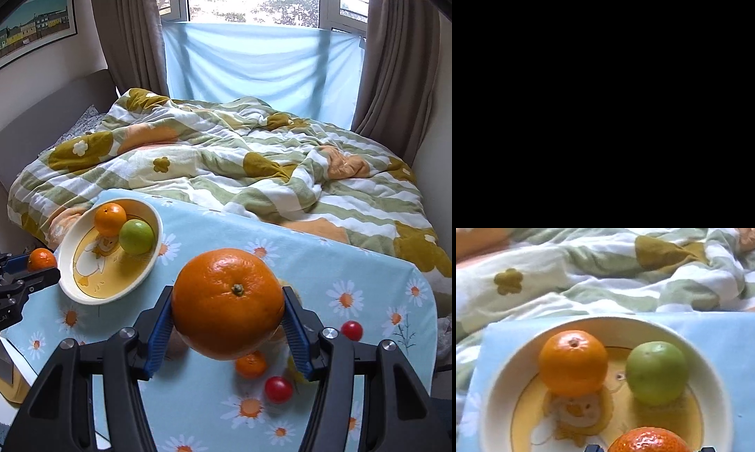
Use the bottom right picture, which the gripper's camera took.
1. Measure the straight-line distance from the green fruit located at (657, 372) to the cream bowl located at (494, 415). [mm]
135
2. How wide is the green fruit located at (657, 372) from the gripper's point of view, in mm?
51
